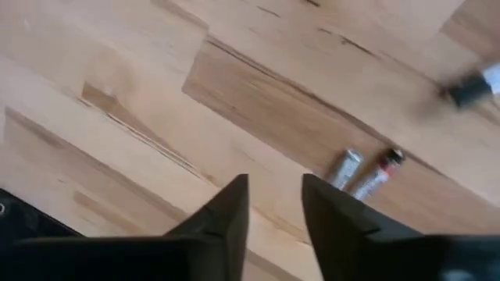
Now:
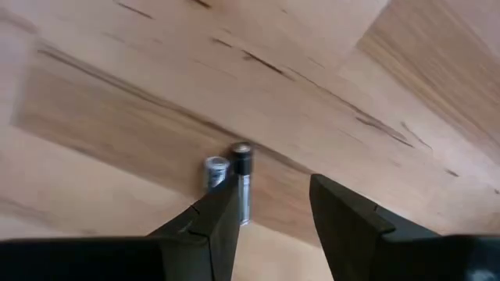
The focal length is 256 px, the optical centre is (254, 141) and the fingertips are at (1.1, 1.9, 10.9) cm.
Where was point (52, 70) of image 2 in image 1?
[212, 54]
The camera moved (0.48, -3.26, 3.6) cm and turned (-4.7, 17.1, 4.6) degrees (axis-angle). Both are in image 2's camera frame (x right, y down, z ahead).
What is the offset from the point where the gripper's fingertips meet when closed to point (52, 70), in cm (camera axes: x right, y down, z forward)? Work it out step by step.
Same point in image 1: (212, 54)
Lens distortion: small
Without the rotation = (212, 54) rotated by (4.7, -17.1, -4.6) degrees = (115, 26)
Shift in x = 115 - 52 = 63 px
Pixels from centre = 115 - 254 = -139 px
Depth = (focal length * move right - pixels from centre * move ahead) / shift = (256 * 0.48 - (-139) * 3.6) / 63 = (122.88 - (-500.4)) / 63 = 623.28 / 63 = 9.9 cm
Right of the camera = (x - centre x) * depth / focal length = (52 - 254) * 9.9 / 256 = -7.8 cm
Down from the camera = (y - centre y) * depth / focal length = (70 - 141) * 9.9 / 256 = -2.7 cm
From the fingertips = (right, down, depth) - fingertips = (-7.8, -2.7, 9.9) - (1.1, 1.9, 10.9) = (-8.9, -4.6, -1.0) cm
Between the fingers? no
